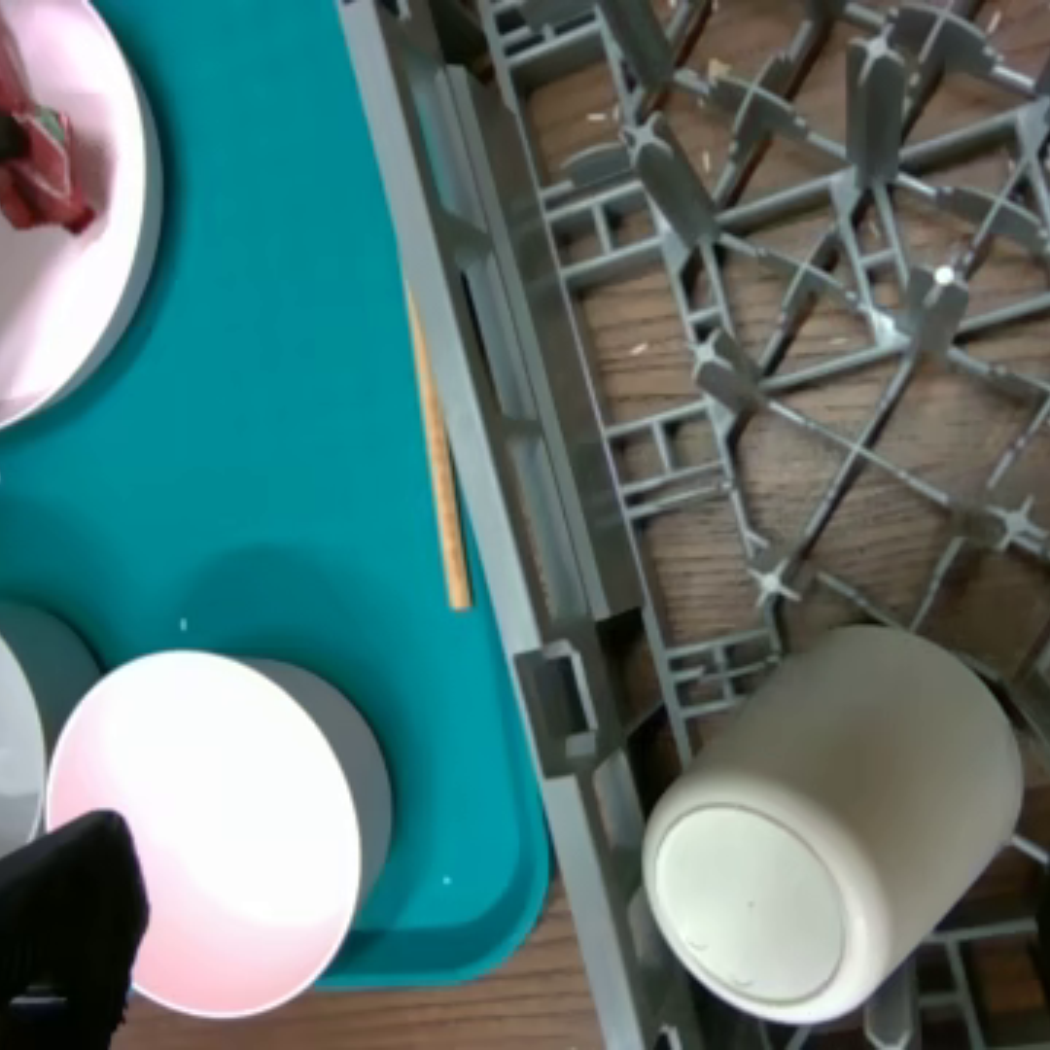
the cup seen at (832,826) long side (m) = 0.094
the cup seen at (832,826)_width (m) = 0.057
farther from viewpoint the bowl seen at (217,745) vs the cup seen at (832,826) = bowl
